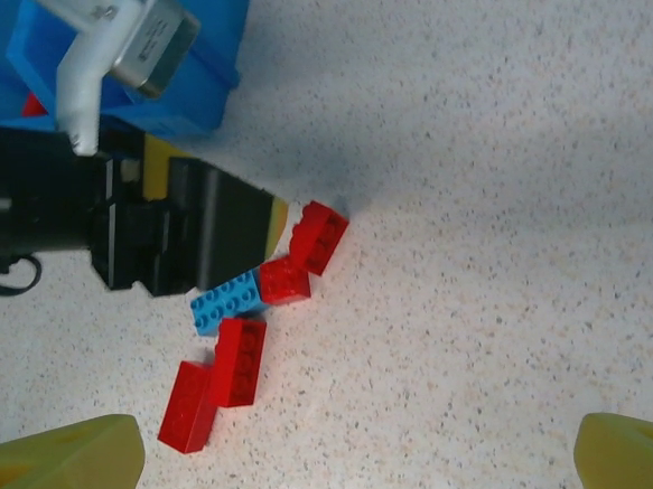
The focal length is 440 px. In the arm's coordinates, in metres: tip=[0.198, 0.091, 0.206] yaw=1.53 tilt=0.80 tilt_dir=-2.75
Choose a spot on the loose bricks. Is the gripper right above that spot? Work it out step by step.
Loose bricks: at (239, 357)
Going straight down, the gripper lands at: (485, 401)
Error right in the image ≈ -0.167 m
Error up in the image ≈ 0.030 m
Image right, in the arm's axes = (cos(yaw), sin(yaw)) = (cos(1.53), sin(1.53)) = (0.041, 0.999)
Image up, in the arm's axes = (-sin(yaw), cos(yaw)) = (-0.999, 0.041)
Move = error right * image right + error up * image up = -0.167 * (0.041, 0.999) + 0.030 * (-0.999, 0.041) = (-0.037, -0.166) m
Target = tip + move = (0.198, 0.091) + (-0.037, -0.166) = (0.161, -0.075) m
Distance to move = sqrt((-0.037)^2 + (-0.166)^2) = 0.170 m
Lined up (within 0.02 m)? 0.170 >= 0.02, so no
